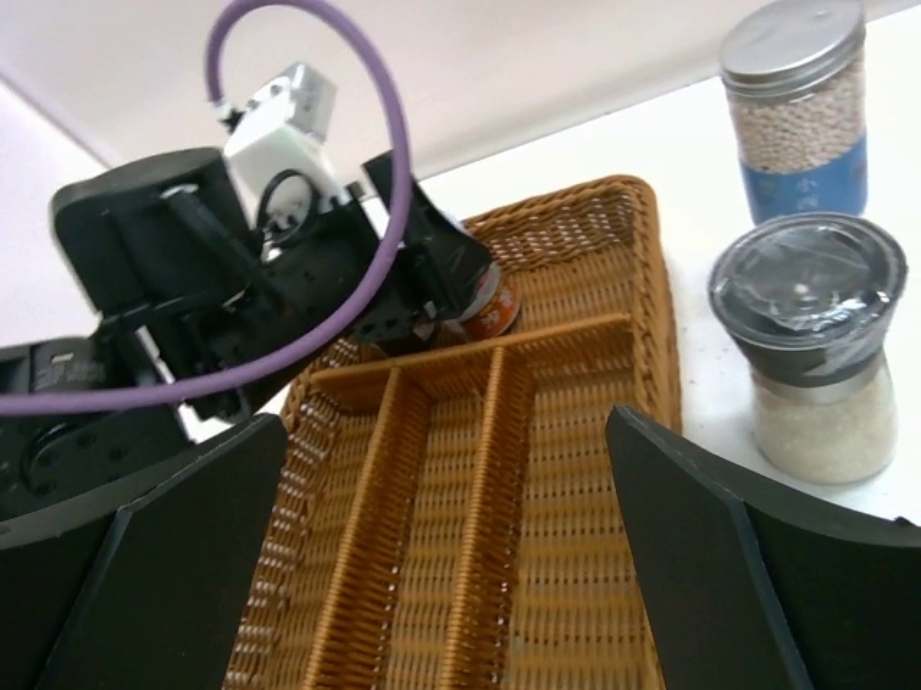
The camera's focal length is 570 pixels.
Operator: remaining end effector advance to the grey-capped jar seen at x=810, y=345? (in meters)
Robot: 0.043 metres.
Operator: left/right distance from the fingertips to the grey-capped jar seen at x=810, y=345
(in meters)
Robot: Right by 0.125 metres.
